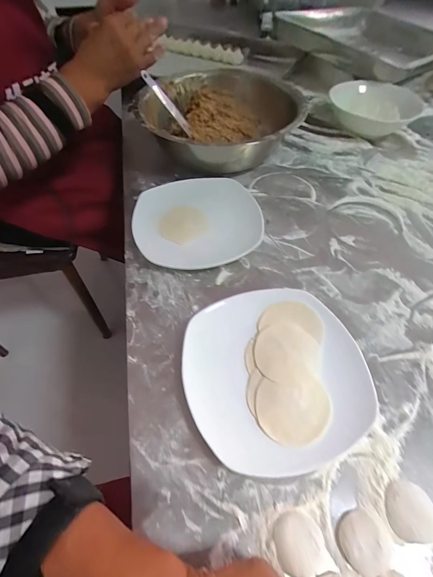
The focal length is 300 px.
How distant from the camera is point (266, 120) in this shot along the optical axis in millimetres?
622

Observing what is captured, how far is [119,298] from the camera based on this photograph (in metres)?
1.14

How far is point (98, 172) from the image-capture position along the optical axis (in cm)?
62.5

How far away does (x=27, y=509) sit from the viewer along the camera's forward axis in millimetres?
193

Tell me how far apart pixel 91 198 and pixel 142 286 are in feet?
1.06

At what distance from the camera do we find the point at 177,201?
482 millimetres

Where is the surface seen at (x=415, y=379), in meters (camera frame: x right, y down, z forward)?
(0.211, 0.096, 0.316)

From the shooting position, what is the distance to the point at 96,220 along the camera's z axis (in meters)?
0.59

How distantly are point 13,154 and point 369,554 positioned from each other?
0.57 meters

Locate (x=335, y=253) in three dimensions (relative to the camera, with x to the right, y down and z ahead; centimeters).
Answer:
(16.5, -4.9, 41.4)

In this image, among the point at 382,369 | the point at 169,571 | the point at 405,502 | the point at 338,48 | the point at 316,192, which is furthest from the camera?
the point at 338,48

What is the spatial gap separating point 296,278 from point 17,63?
1.939 feet

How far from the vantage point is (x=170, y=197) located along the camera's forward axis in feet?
1.56

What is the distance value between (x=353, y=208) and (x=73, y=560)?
1.669 ft

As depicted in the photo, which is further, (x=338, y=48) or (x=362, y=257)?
(x=338, y=48)

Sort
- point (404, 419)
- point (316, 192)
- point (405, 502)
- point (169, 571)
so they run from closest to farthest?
point (169, 571) → point (405, 502) → point (404, 419) → point (316, 192)

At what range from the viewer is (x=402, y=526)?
0.782 feet

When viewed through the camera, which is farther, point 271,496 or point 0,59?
point 0,59

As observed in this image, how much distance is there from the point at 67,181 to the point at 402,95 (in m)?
0.73

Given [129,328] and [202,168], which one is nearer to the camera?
[129,328]

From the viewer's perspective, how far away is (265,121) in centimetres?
62.3

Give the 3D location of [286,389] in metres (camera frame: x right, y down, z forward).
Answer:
(0.069, 0.099, 0.292)

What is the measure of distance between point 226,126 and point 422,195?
0.35 m
